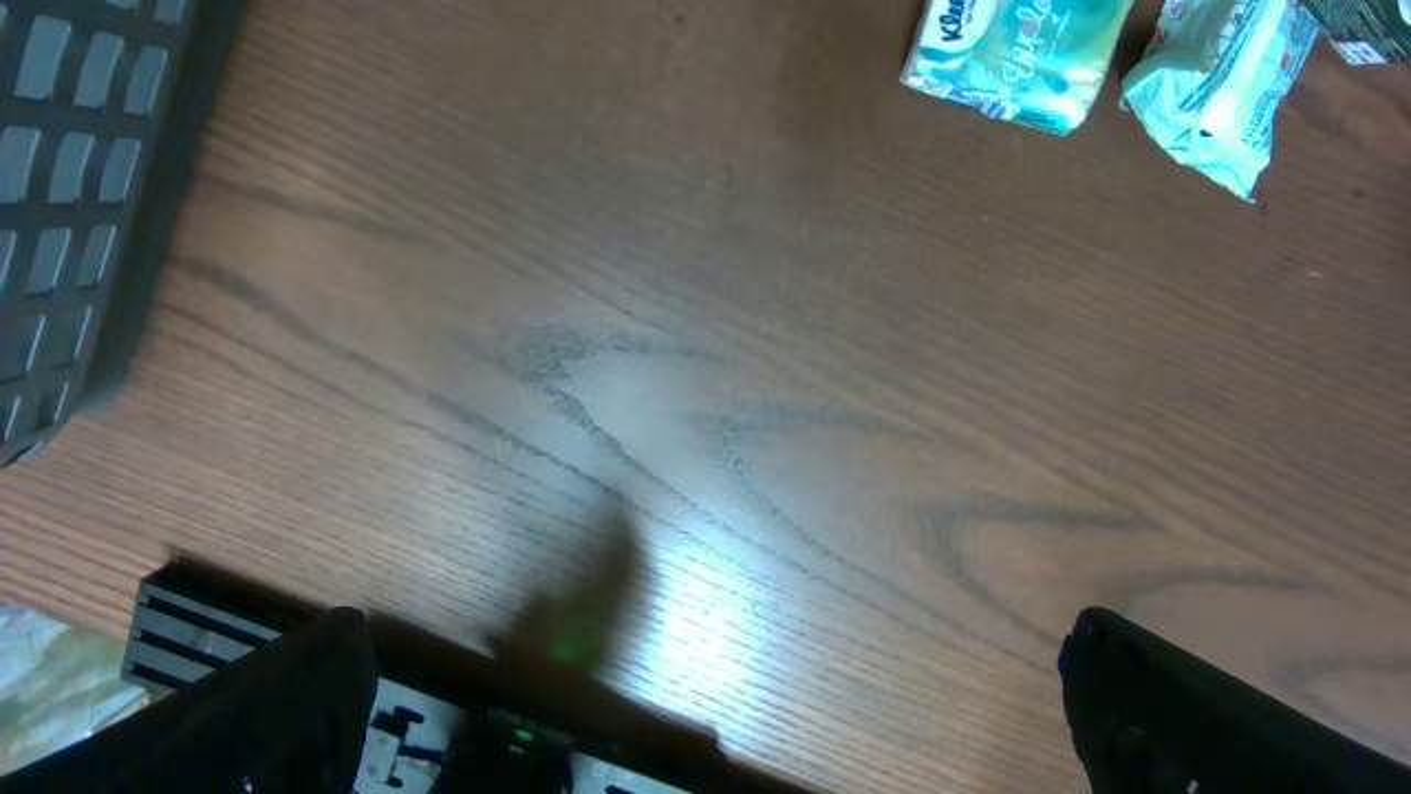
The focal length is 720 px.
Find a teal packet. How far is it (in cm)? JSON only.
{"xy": [1213, 78], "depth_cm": 25.7}
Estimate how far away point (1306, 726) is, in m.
0.07
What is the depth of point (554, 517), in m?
0.35
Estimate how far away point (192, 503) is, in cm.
35.2
